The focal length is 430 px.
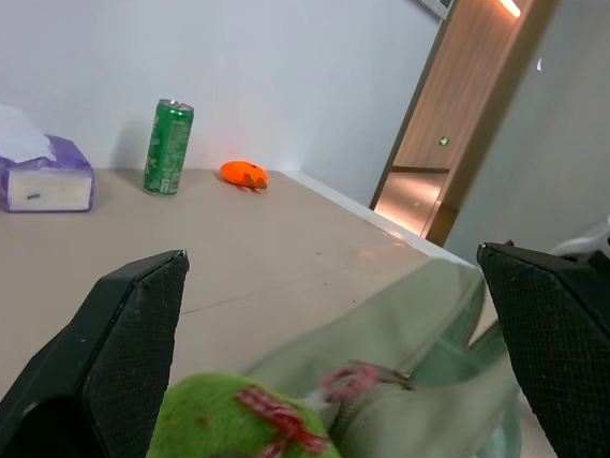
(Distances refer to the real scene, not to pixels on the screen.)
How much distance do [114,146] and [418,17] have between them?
33.90 inches

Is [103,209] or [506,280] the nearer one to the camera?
[506,280]

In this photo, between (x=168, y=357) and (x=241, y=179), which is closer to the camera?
(x=168, y=357)

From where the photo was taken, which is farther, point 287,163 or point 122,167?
point 287,163

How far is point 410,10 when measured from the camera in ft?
3.525

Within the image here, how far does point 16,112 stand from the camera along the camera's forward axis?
51.1 cm

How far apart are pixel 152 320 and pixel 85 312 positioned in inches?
0.54

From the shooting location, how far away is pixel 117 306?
69 millimetres

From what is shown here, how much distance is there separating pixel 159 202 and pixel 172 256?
1.853 ft

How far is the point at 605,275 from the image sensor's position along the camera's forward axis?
26.8 centimetres

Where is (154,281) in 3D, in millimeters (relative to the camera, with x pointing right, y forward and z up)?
(-30, 83, -11)

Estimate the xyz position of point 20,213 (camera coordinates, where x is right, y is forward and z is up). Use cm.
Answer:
(-32.8, 47.7, 1.7)

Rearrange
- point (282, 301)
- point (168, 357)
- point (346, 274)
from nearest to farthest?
1. point (168, 357)
2. point (282, 301)
3. point (346, 274)

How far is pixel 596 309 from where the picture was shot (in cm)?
6.7

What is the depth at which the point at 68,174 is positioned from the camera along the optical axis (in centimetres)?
49.6

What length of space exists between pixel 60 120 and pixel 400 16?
0.833 m

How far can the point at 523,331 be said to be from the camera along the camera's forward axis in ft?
0.276

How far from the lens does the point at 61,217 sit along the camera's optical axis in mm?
499

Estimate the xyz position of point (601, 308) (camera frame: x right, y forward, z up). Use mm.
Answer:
(48, 67, -13)

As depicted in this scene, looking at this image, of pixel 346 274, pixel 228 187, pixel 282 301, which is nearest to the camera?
pixel 282 301

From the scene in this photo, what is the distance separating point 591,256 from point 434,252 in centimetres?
56.8

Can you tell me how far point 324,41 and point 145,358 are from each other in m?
0.935

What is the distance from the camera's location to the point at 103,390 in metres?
0.060
